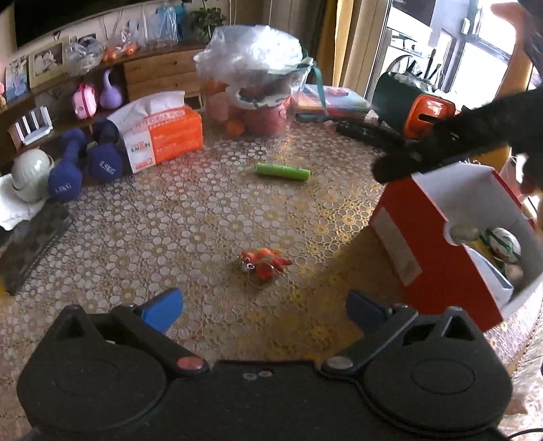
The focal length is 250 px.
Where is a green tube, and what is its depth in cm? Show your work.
Position in the image: (283, 172)
Opposite edges: (254, 167), (309, 175)
Size in the image = sqrt((309 - 254)^2 + (175 - 167)^2) = 56 px
Physical size: about 8.4 cm
Distance = focal length * physical size / size in the image = 250 * 8.4 / 56 = 37.5 cm
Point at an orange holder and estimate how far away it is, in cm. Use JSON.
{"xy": [428, 115], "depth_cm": 46.8}
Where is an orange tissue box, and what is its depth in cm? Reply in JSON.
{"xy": [163, 136], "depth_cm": 34.4}
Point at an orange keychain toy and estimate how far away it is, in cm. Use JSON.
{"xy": [263, 263], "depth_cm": 26.2}
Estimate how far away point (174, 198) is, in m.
0.335
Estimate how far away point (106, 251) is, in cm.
26.8
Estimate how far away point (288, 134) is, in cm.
47.3
